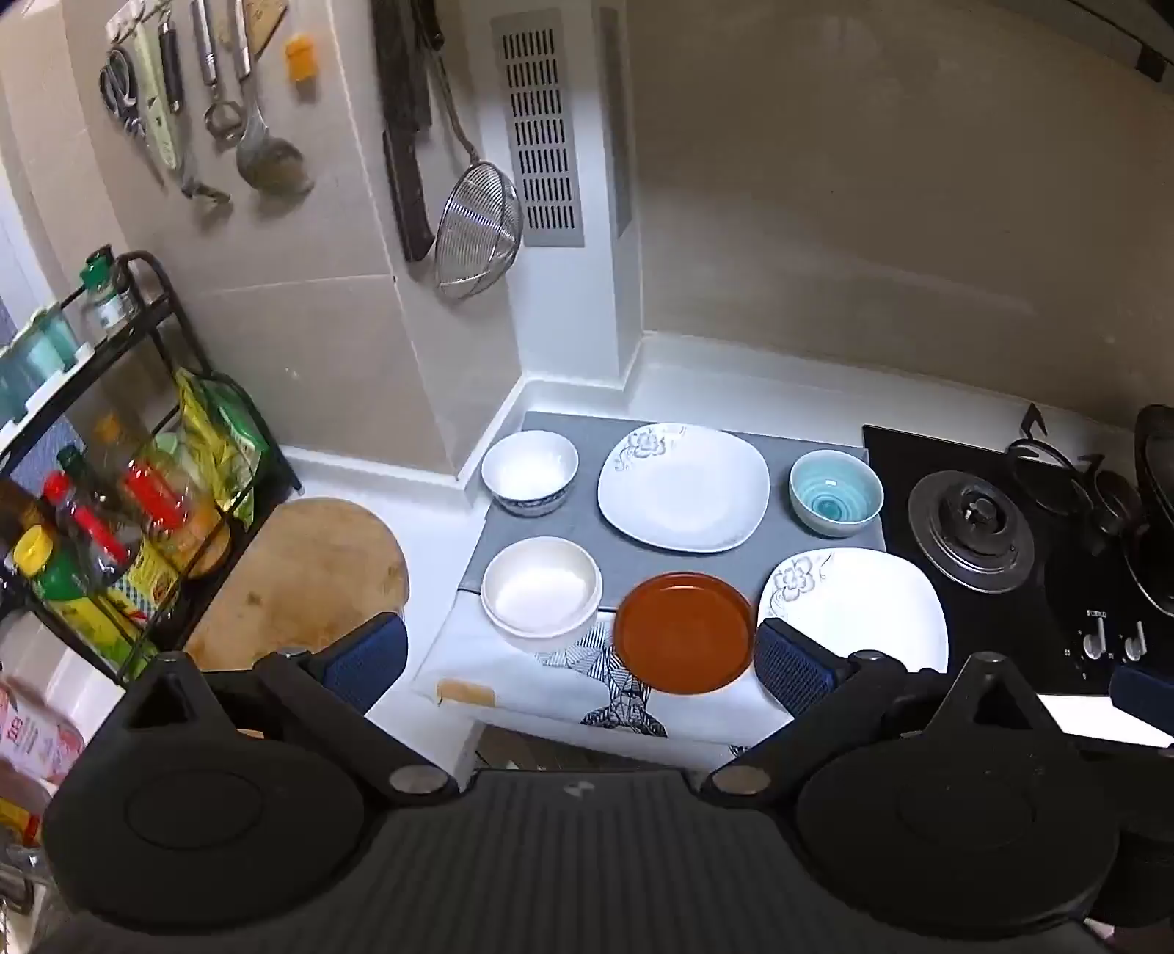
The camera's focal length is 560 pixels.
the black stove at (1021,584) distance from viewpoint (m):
0.541
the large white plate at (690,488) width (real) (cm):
20.7
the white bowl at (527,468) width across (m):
0.114
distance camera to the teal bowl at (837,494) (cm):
65.9
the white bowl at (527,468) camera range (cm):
68.3
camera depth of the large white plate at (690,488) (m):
0.685
